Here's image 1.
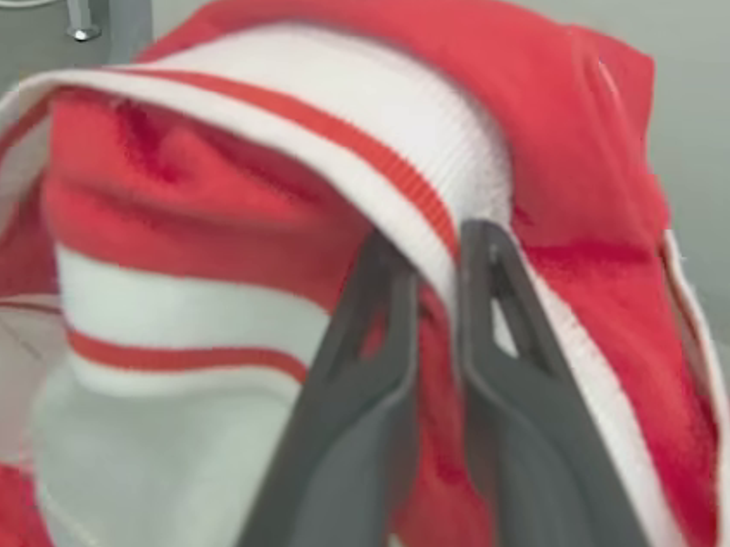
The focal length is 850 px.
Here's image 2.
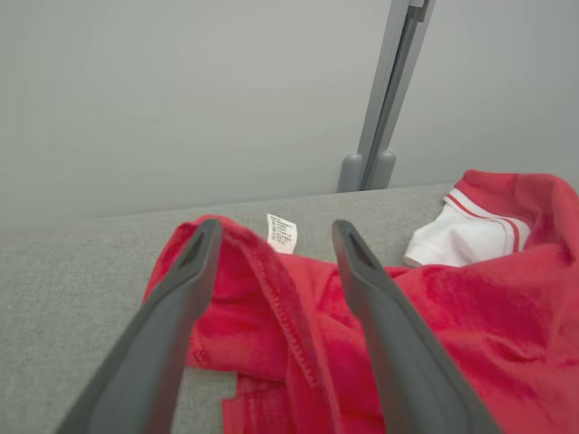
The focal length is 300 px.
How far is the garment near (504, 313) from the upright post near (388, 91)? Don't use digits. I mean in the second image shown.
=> Forty-one centimetres
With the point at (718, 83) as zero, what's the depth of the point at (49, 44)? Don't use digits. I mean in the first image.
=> Forty-nine centimetres
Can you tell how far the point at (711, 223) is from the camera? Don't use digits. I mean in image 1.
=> Sixty-nine centimetres
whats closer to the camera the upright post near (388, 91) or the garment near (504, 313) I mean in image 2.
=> The garment
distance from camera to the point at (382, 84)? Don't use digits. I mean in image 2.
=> Forty-seven centimetres
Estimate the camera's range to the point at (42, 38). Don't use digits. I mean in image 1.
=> One hundred nine centimetres
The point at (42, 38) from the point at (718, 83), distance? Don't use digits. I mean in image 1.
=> Eighty-five centimetres
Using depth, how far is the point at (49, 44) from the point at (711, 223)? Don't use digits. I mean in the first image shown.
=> Eighty-four centimetres
